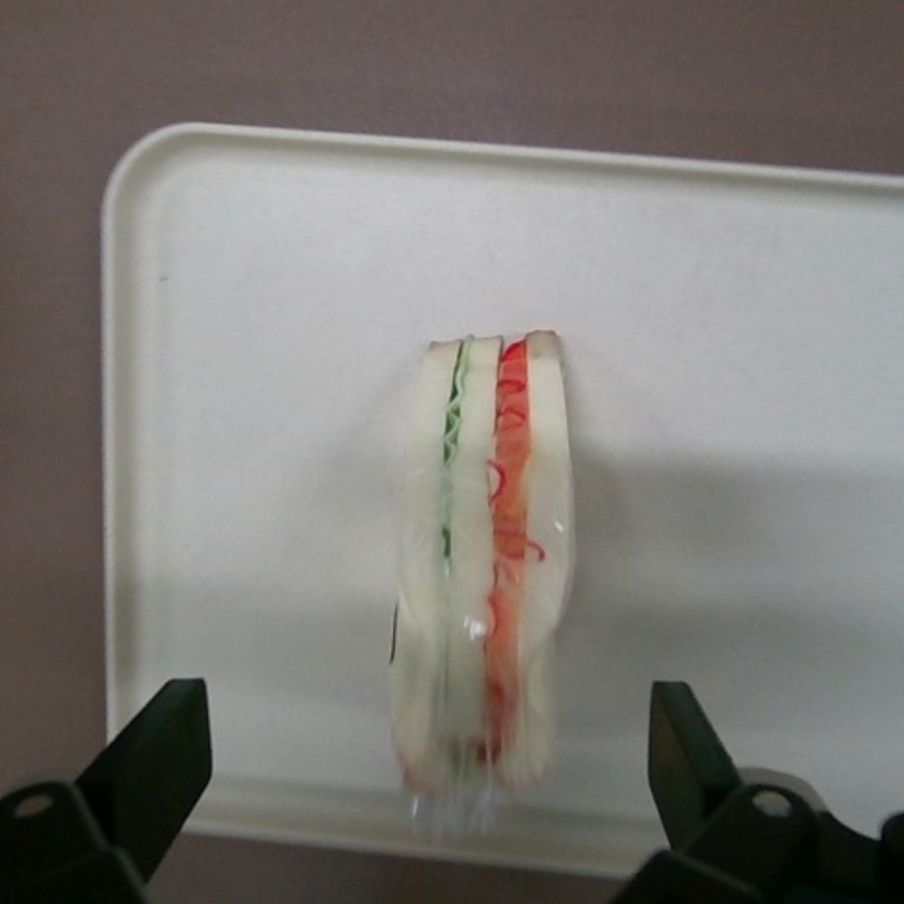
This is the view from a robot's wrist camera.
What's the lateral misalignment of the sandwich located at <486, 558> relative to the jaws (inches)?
0.4 inches right
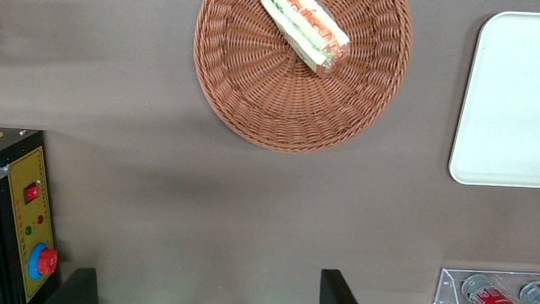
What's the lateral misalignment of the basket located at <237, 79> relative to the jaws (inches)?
0.4 inches right
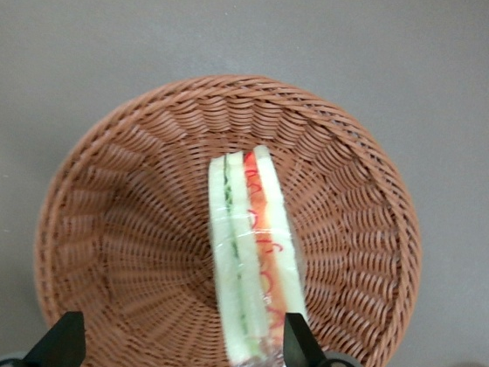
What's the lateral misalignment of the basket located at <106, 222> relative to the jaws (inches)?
3.1 inches left
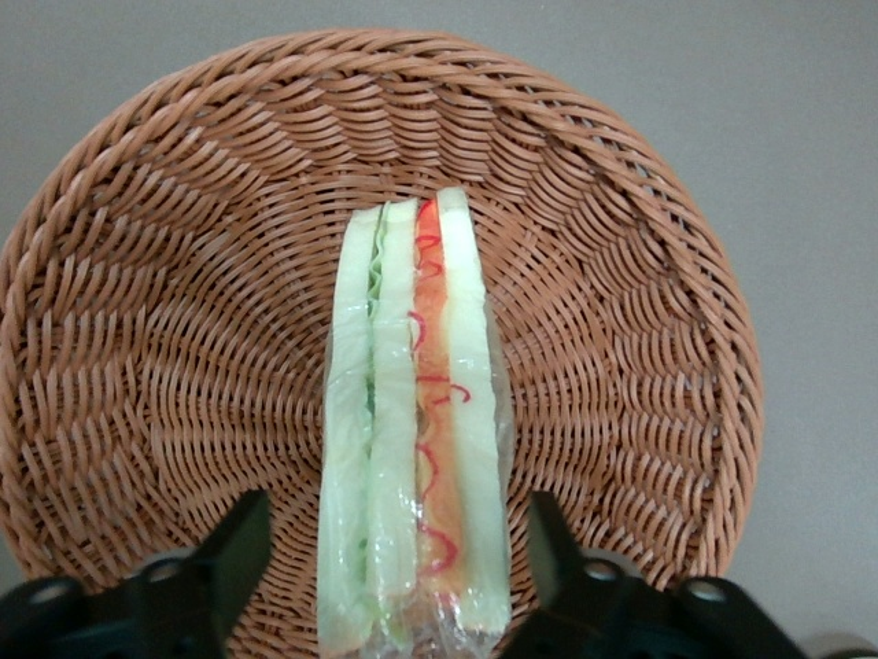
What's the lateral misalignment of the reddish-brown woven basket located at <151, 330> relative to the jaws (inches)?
4.6 inches left
